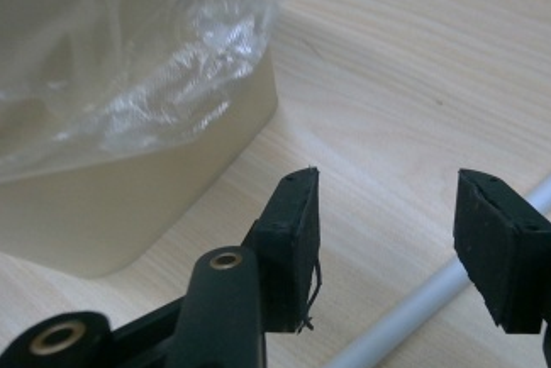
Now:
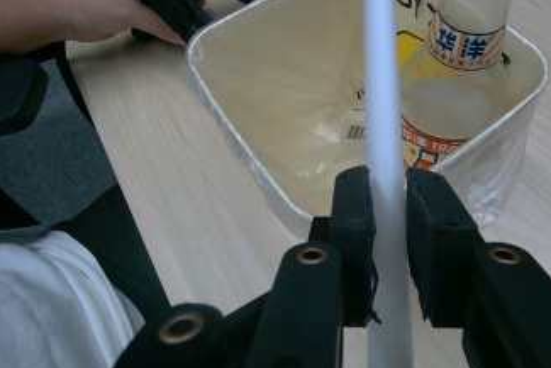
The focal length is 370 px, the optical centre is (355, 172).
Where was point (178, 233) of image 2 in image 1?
out of view
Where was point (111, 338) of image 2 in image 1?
out of view
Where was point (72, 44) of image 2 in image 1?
out of view
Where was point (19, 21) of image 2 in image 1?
out of view
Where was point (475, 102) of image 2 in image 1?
out of view
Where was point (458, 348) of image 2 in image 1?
hidden
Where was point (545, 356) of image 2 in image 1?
on the gripper
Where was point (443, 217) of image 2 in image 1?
on the gripper
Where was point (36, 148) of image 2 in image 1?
out of view
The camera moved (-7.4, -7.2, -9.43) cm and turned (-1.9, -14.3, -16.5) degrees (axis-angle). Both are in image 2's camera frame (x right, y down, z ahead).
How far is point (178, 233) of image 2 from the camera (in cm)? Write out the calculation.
Match in image 1: out of view, so can't triangulate
Estimated depth ≈ 31.0 cm
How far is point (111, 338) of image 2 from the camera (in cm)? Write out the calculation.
Match in image 1: out of view, so can't triangulate
Estimated depth ≈ 31.5 cm
